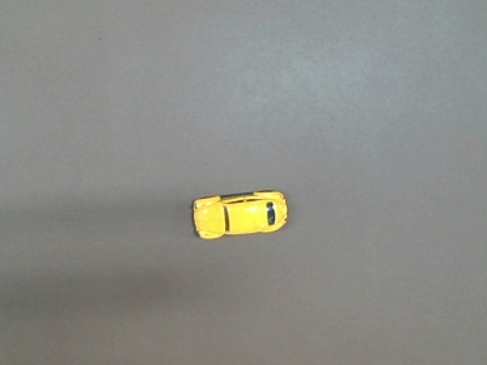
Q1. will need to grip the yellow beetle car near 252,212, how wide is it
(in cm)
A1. 4.5 cm

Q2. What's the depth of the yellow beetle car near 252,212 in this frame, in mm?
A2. 570 mm

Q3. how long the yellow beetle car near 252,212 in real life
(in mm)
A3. 107 mm

